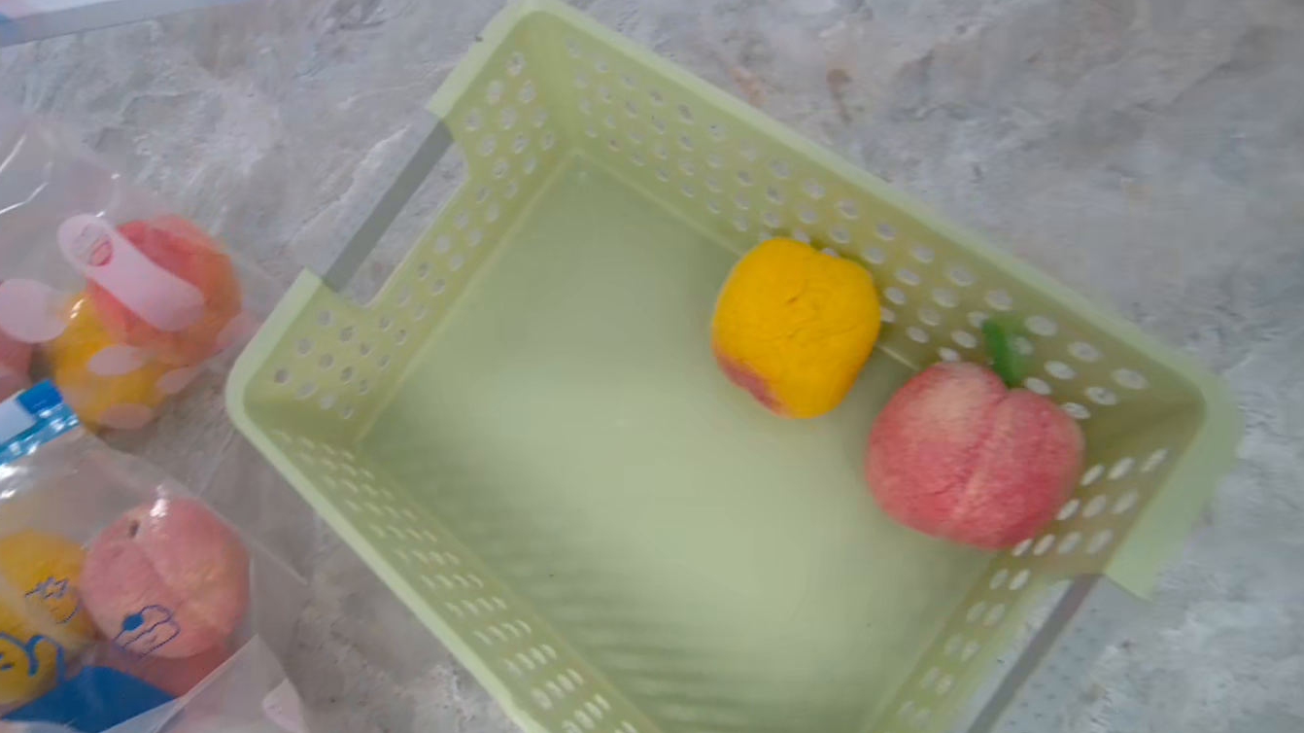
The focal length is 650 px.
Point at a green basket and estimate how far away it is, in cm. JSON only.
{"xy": [639, 544], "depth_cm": 31.2}
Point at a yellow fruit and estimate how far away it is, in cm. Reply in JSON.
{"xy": [5, 621], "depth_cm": 24.9}
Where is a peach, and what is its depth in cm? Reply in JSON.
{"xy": [977, 451], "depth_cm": 23.8}
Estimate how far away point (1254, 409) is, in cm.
26.9
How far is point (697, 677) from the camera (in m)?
0.295
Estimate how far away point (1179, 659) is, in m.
0.259
